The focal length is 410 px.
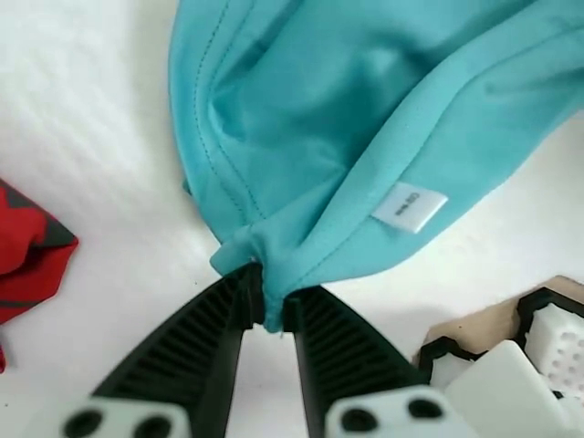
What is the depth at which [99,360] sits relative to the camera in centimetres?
20.2

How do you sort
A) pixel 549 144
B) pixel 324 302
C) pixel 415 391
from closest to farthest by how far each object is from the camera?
pixel 415 391, pixel 324 302, pixel 549 144

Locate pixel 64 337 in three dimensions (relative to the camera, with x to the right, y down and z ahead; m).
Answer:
(-0.101, 0.057, 0.193)

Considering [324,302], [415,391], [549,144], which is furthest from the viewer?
[549,144]

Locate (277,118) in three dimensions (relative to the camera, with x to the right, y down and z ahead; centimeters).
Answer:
(-0.2, -3.3, 14.2)

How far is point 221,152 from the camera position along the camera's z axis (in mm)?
145

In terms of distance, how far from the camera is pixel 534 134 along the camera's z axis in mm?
154

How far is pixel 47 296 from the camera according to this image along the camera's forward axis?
0.169 meters

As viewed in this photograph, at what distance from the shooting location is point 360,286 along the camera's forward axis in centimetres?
19.4

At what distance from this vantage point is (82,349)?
198 millimetres

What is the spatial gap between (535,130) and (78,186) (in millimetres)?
172

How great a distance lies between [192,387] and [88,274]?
0.382ft

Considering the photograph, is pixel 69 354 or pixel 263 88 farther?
pixel 69 354

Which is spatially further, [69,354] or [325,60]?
[69,354]

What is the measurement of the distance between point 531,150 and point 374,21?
83mm

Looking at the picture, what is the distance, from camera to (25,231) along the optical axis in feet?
0.453

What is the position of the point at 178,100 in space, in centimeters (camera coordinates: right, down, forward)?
(-3.3, -3.6, 13.2)

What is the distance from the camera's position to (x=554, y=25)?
5.33 inches

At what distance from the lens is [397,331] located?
21.0 centimetres

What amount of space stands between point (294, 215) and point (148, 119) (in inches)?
2.47

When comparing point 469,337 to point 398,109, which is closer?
point 398,109

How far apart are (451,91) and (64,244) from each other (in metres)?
0.150

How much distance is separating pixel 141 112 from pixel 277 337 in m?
0.122
